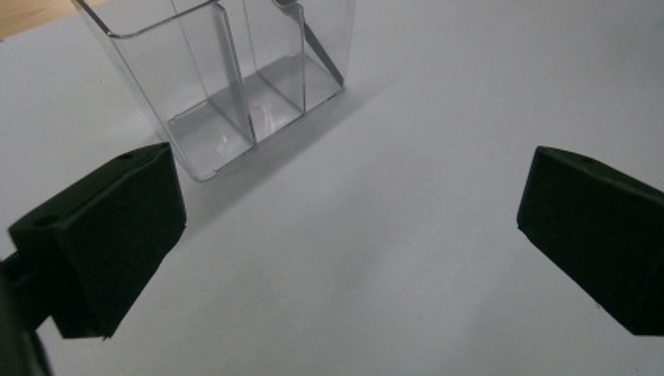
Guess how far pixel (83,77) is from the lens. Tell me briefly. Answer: Approximately 24.9 cm.
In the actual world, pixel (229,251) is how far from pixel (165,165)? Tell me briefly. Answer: Just about 11.6 cm.
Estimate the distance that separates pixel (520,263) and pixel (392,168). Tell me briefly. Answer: About 9.2 cm apart.
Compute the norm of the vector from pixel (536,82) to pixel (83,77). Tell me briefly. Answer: ~34.5 cm
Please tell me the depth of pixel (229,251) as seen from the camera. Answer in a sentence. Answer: That's 18.7 cm.
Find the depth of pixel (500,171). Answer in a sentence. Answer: It's about 22.2 cm away.
